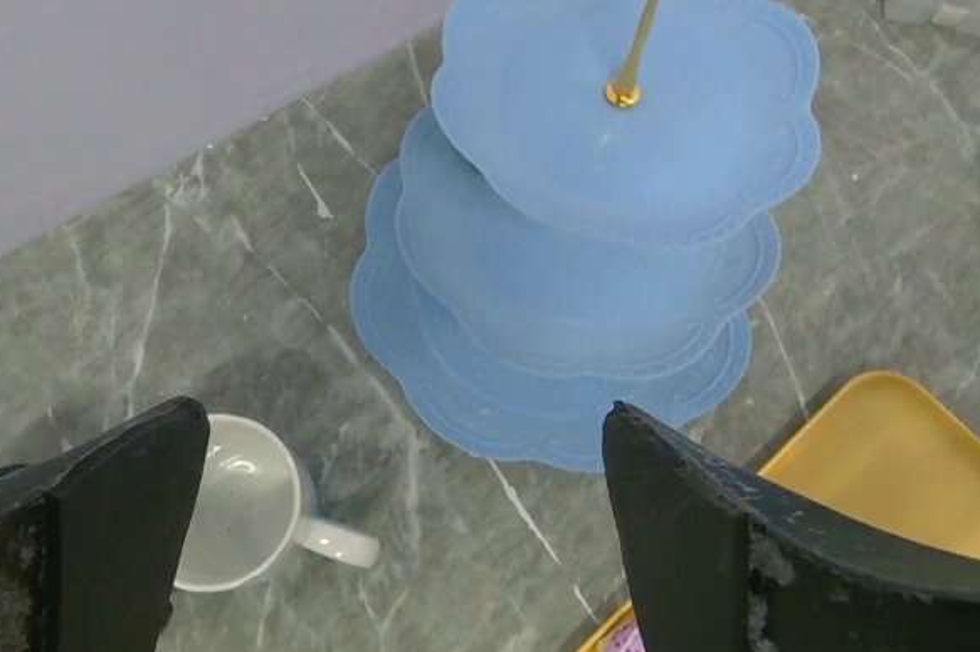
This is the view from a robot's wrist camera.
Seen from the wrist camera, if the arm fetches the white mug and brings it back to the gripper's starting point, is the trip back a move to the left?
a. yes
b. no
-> b.
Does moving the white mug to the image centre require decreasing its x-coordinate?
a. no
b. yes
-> a.
